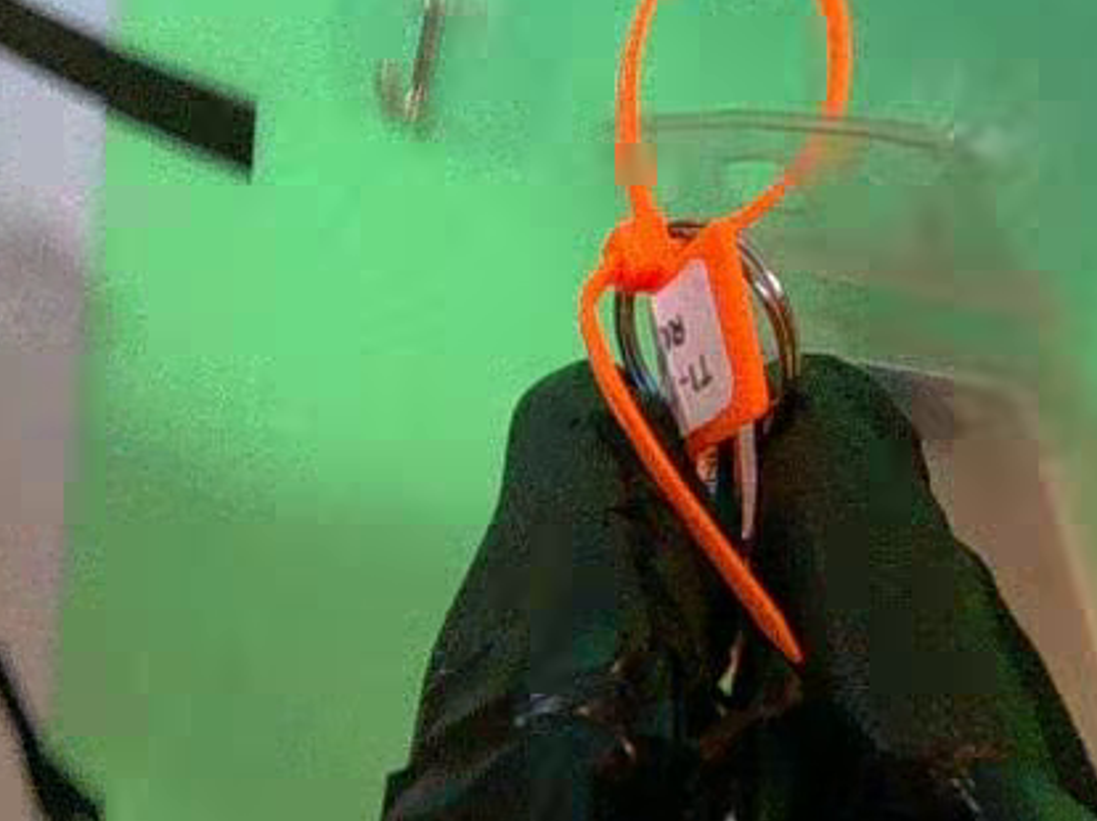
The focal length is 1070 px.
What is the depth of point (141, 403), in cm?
24.9
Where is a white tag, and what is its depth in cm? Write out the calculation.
Location: (682, 311)
Edges: (674, 279), (709, 420)
Size in pixels = sqrt((709 - 674)^2 + (420 - 279)^2) = 145 px
Actual size ≈ 1.1 cm
Depth = focal length * actual size / size in pixels = 1070 * 1.1 / 145 = 8.1 cm
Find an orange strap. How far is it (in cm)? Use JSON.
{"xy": [642, 252], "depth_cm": 8.5}
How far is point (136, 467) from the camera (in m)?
0.254
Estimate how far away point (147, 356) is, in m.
0.245
